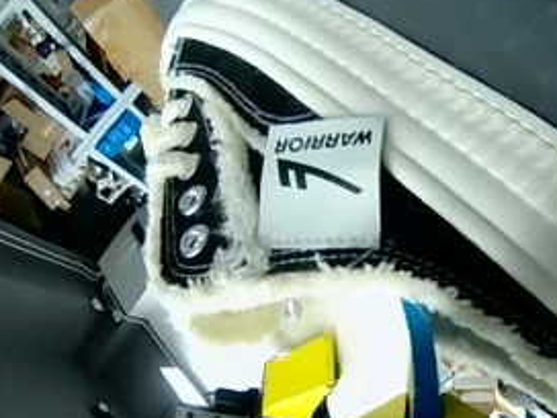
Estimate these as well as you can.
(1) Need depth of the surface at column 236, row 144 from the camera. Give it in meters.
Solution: 0.144 m
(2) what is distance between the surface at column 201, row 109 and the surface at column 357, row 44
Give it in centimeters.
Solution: 6.8 cm
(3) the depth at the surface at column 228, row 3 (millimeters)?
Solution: 155 mm
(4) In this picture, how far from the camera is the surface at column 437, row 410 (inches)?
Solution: 3.1 in
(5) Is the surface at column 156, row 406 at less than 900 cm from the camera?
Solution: yep
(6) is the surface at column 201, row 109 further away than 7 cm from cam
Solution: yep
